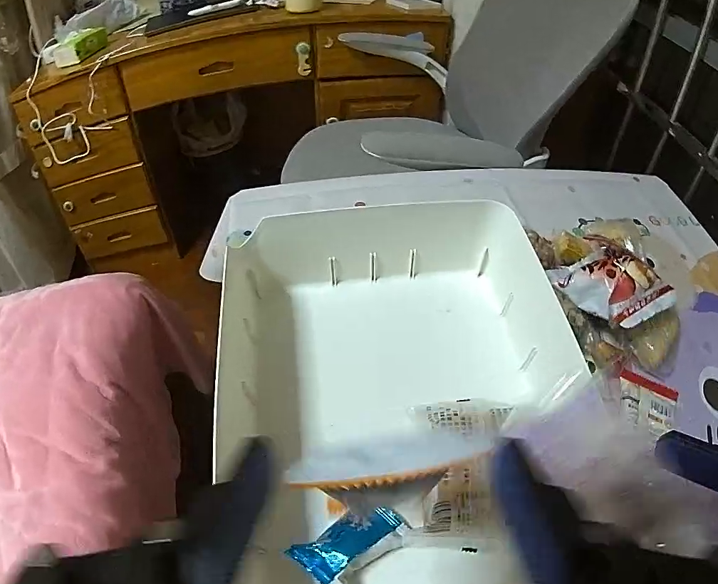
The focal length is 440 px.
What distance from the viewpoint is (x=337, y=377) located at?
1.177ft

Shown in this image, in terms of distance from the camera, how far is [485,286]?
420 mm

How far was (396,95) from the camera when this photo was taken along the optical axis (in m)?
1.100

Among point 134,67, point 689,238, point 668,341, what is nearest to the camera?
point 668,341

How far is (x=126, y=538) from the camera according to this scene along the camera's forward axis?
1.352 ft

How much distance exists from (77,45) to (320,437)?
113.4cm

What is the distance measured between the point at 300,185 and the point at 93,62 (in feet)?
2.588

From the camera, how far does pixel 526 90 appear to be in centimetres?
65.5

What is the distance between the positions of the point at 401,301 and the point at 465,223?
94 millimetres

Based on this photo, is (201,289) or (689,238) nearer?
(689,238)

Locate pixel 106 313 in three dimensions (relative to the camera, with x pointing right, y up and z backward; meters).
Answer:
(-0.367, -0.023, -0.562)

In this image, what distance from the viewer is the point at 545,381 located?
1.039 feet

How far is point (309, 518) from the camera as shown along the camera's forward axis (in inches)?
11.14

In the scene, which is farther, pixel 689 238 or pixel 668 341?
pixel 689 238

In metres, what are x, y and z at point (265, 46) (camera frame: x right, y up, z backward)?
(-0.231, 0.601, -0.935)

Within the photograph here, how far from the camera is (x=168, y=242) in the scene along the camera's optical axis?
4.311ft

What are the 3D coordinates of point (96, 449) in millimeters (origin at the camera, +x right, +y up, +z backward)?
(-330, -186, -449)

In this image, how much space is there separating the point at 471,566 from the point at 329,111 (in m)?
1.102

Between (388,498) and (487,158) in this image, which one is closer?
(388,498)

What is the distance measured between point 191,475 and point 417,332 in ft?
1.923

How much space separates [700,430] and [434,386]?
0.889ft

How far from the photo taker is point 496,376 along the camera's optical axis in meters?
0.355

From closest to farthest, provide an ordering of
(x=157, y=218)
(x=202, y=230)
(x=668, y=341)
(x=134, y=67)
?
(x=668, y=341) → (x=134, y=67) → (x=157, y=218) → (x=202, y=230)
